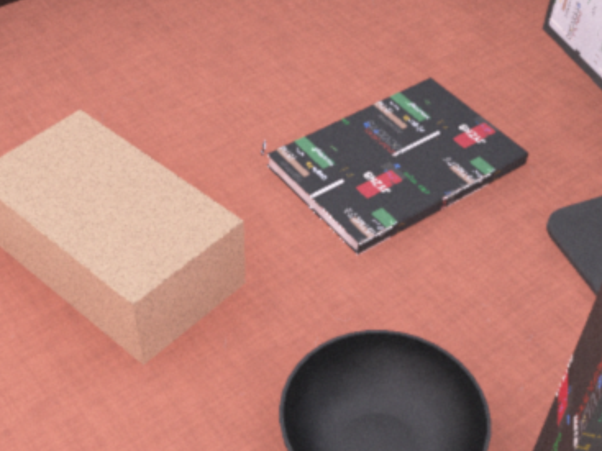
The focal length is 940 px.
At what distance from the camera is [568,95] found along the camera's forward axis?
3.245 ft

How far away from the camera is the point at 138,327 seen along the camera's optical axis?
705 millimetres

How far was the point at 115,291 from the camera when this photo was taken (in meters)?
0.693

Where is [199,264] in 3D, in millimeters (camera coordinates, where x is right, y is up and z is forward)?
(-79, -31, 728)

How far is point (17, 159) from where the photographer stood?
788 mm

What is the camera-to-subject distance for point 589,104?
3.217 feet

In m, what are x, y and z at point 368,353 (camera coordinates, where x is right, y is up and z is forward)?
(0.052, -0.098, 0.716)

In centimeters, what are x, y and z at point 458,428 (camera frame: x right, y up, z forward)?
(11.6, -15.0, 68.5)

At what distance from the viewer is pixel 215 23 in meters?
1.065

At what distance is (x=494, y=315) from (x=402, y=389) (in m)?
0.119

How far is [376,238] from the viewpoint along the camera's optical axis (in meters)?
0.829

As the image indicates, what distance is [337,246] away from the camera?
2.735 feet

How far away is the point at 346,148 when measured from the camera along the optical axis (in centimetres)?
90.2
